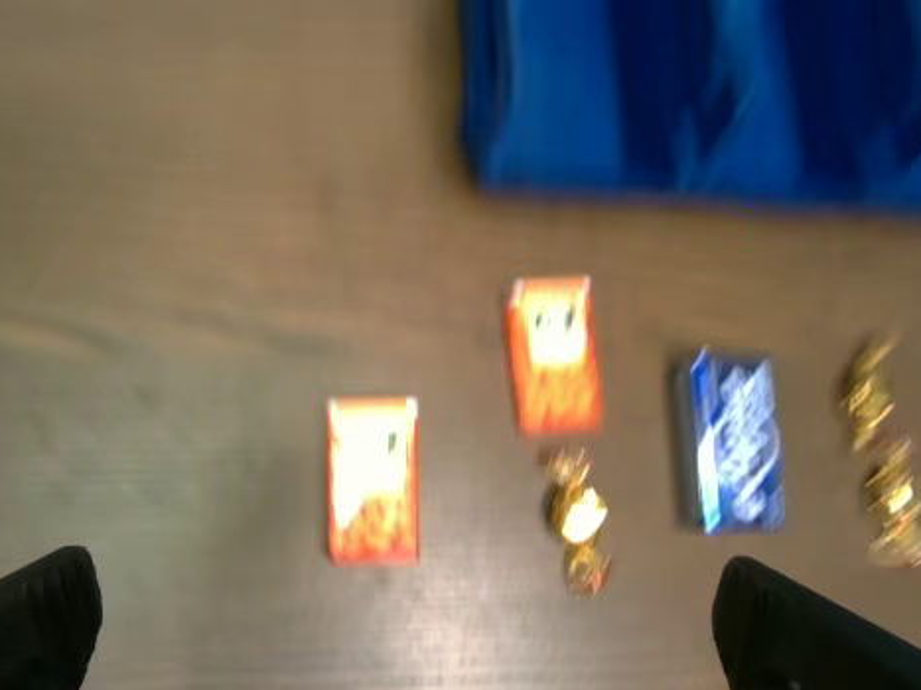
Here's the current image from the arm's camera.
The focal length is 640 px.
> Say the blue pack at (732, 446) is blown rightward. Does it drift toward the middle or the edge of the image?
the edge
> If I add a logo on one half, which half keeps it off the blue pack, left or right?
left
